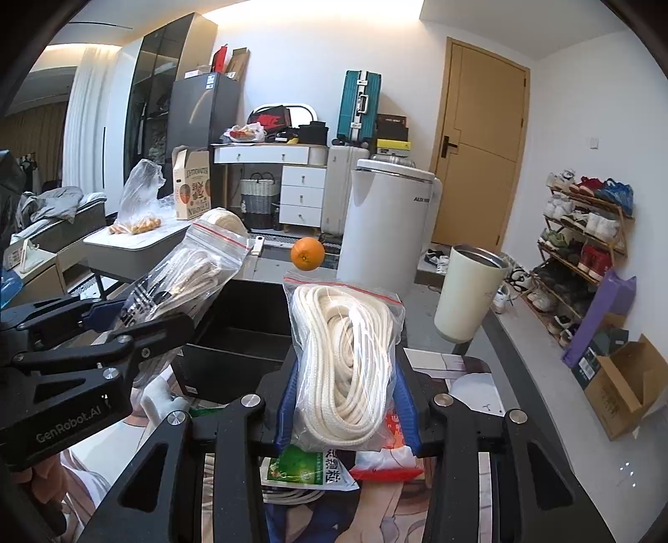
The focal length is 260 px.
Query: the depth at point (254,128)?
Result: 1725 millimeters
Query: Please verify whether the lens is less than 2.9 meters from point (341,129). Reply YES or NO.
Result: YES
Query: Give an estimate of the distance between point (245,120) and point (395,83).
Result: 1452 millimeters
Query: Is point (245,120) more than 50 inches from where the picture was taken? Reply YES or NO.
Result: YES
